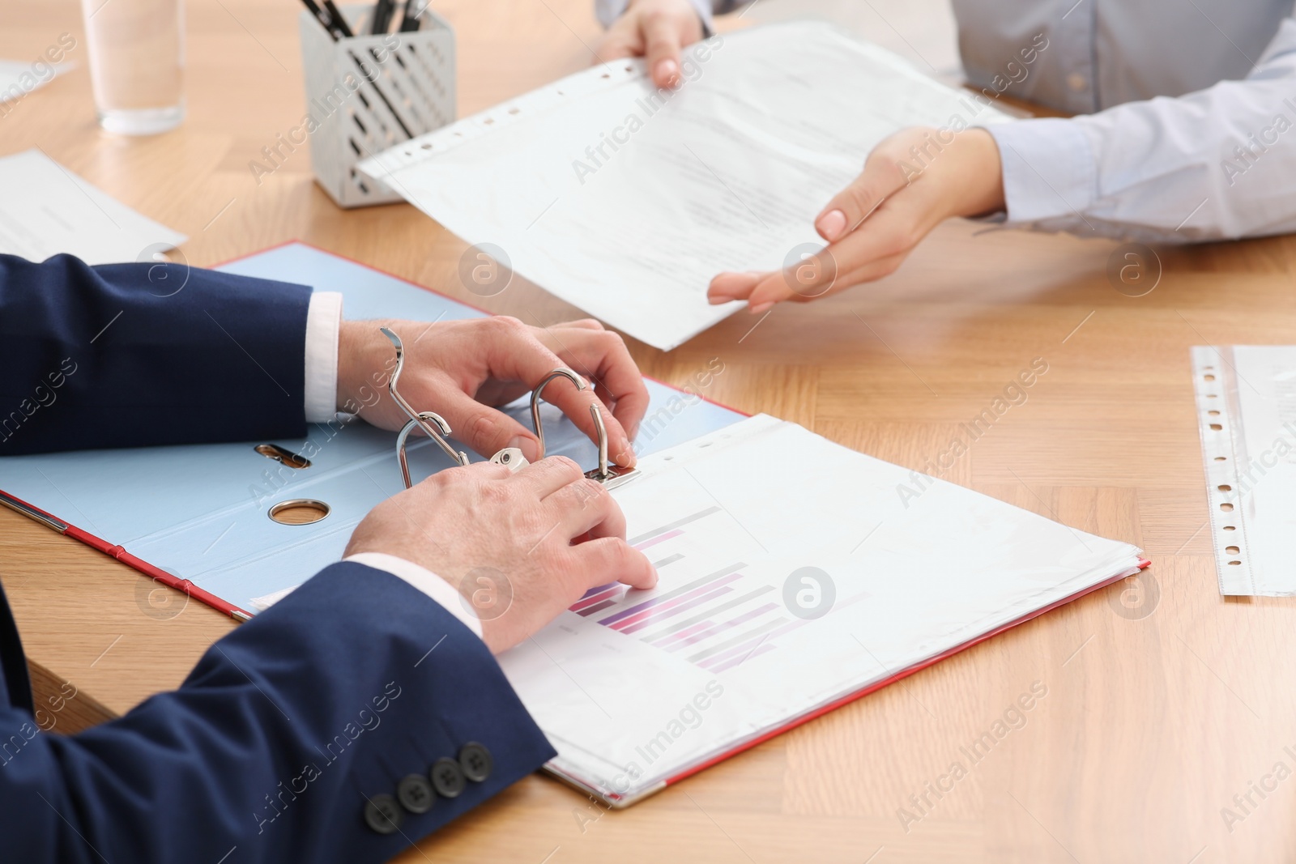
pixel 731,500 depth: 113.6 centimeters
the white shirt cuff at 421,585 depth: 98.5 centimeters
depth to the perforated hole strip at 1224,466: 118.7 centimeters
